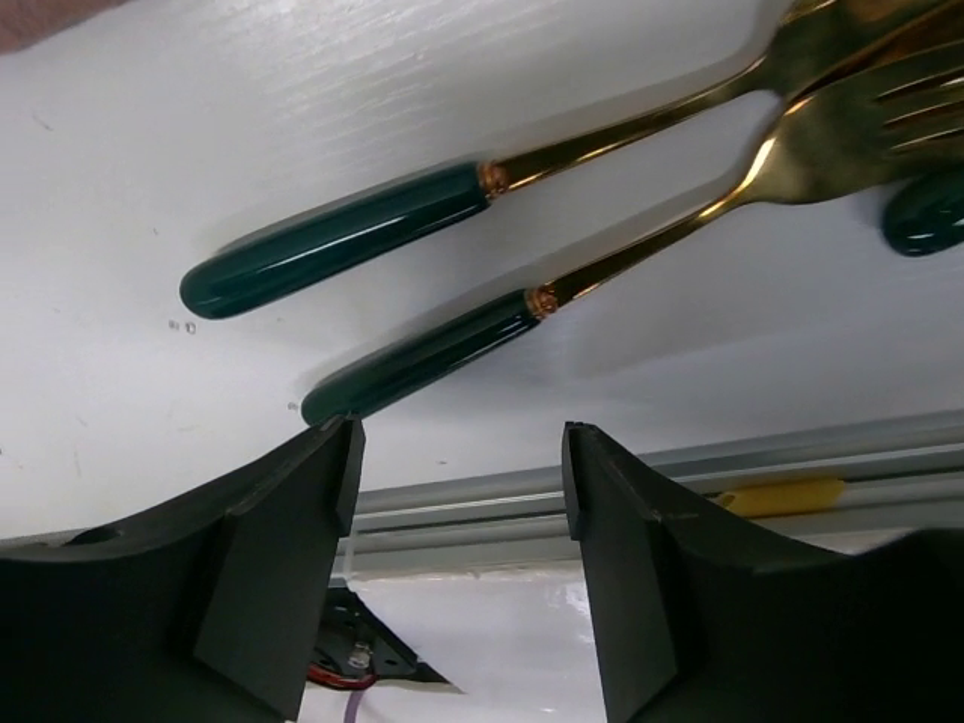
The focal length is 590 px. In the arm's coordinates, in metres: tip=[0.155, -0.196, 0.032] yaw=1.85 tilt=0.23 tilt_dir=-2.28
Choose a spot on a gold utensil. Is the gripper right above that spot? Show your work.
Gold utensil: pixel (824, 36)
Going straight down, the gripper lands at: (472, 369)
Gap right in the image: about 0.063 m
Gap up in the image: about 0.088 m
Image right, in the arm's axes = (cos(yaw), sin(yaw)) = (cos(1.85), sin(1.85)) = (-0.276, 0.961)
Image up, in the arm's axes = (-sin(yaw), cos(yaw)) = (-0.961, -0.276)
Move = gap right * image right + gap up * image up = 0.063 * (-0.276, 0.961) + 0.088 * (-0.961, -0.276) = (-0.102, 0.036) m
Target = tip + move = (0.155, -0.196) + (-0.102, 0.036) = (0.053, -0.160) m
Distance to move = sqrt((-0.102)^2 + 0.036^2) = 0.108 m
Lined up (within 0.02 m)? 0.108 >= 0.02, so no
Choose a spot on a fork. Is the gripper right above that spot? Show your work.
Fork: pixel (889, 124)
Going straight down, the gripper lands at: (472, 369)
Gap right in the image: about 0.078 m
Gap up in the image: about 0.075 m
Image right, in the arm's axes = (cos(yaw), sin(yaw)) = (cos(1.85), sin(1.85)) = (-0.276, 0.961)
Image up, in the arm's axes = (-sin(yaw), cos(yaw)) = (-0.961, -0.276)
Move = gap right * image right + gap up * image up = 0.078 * (-0.276, 0.961) + 0.075 * (-0.961, -0.276) = (-0.094, 0.054) m
Target = tip + move = (0.155, -0.196) + (-0.094, 0.054) = (0.061, -0.142) m
Distance to move = sqrt((-0.094)^2 + 0.054^2) = 0.108 m
Lined up (within 0.02 m)? 0.108 >= 0.02, so no
